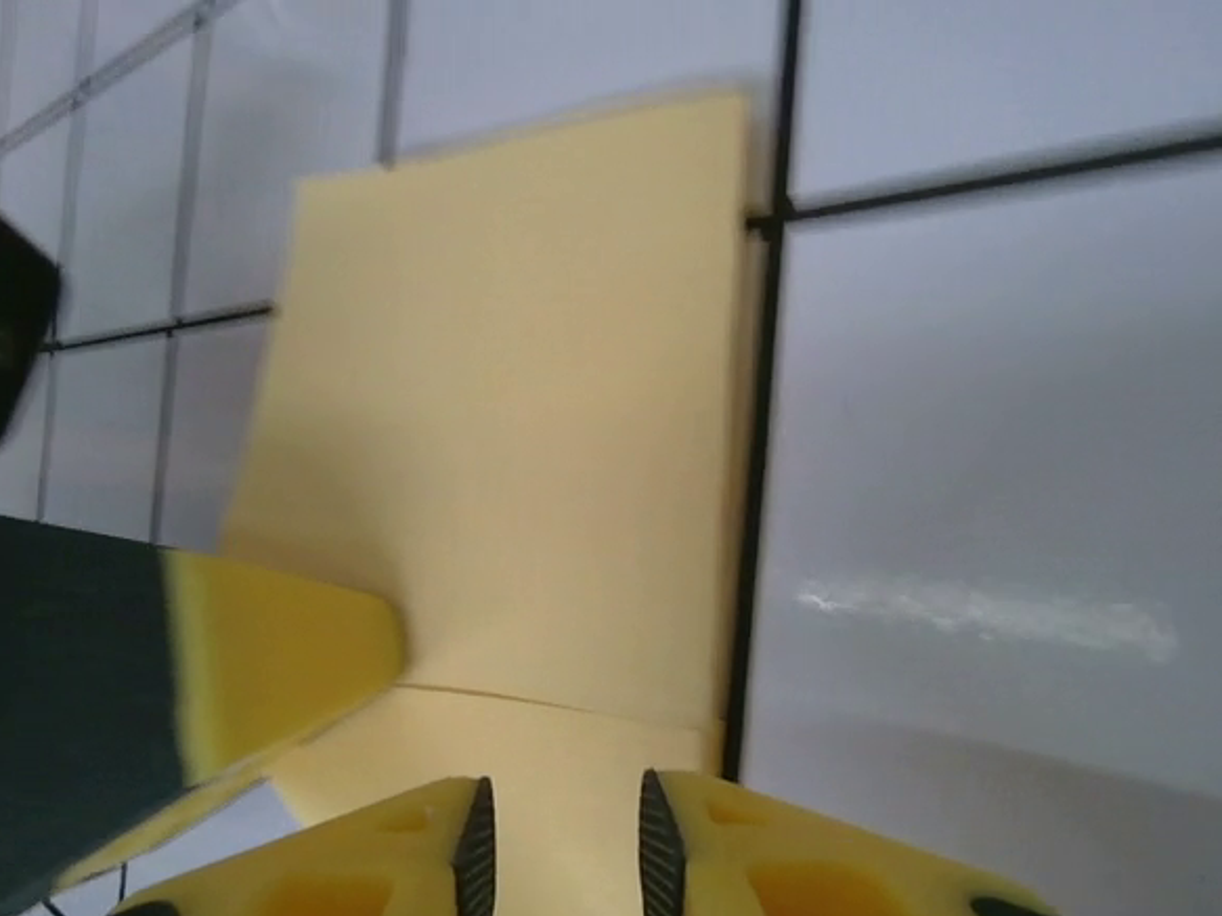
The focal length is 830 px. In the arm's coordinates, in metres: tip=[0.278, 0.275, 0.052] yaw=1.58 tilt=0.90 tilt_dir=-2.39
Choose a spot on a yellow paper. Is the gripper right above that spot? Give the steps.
Yellow paper: at (510, 420)
Where the gripper would land: (746, 769)
Gap right in the image ~ -0.040 m
Gap up in the image ~ 0.060 m
Image right, in the arm's axes = (cos(yaw), sin(yaw)) = (cos(1.58), sin(1.58)) = (-0.009, 1.000)
Image up, in the arm's axes = (-sin(yaw), cos(yaw)) = (-1.000, -0.009)
Move = gap right * image right + gap up * image up = -0.040 * (-0.009, 1.000) + 0.060 * (-1.000, -0.009) = (-0.060, -0.041) m
Goal = tip + move = (0.278, 0.275) + (-0.060, -0.041) = (0.218, 0.234) m
Length of the move = sqrt((-0.060)**2 + (-0.041)**2) = 0.073 m
Lined up (within 0.02 m)? 0.073 >= 0.02, so no
